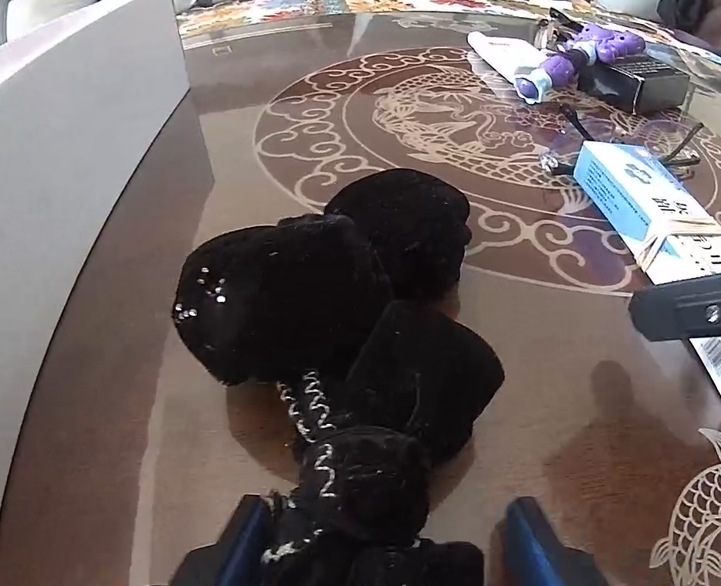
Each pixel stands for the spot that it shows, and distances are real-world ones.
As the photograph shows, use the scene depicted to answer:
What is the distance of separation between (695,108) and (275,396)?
0.452 m

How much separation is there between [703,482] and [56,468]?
8.49 inches

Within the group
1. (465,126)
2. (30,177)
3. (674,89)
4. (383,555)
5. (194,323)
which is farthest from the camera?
(674,89)

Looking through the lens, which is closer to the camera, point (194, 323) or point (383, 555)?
point (383, 555)

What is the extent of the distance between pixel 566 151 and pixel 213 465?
0.246 meters

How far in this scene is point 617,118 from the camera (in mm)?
301

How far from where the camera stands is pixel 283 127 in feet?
0.920

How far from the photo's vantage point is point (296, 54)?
0.398 m

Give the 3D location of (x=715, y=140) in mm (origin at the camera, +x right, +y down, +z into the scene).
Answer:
(283, -142, 298)

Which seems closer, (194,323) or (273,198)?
(194,323)

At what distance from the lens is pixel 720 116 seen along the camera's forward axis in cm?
34.6

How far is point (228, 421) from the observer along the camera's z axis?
0.140 m

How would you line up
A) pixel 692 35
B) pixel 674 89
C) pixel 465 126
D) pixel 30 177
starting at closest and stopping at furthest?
pixel 30 177 < pixel 465 126 < pixel 674 89 < pixel 692 35

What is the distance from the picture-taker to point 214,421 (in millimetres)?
141

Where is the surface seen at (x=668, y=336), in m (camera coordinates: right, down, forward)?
(0.099, 0.010, 0.130)

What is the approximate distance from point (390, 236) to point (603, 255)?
100mm

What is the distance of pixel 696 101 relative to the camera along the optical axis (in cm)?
36.6

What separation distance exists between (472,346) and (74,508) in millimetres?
131

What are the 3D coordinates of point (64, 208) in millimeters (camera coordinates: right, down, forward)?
(-133, -44, 184)

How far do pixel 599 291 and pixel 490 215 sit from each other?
60mm

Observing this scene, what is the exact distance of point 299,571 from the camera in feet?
0.273

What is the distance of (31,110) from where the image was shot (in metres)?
0.152
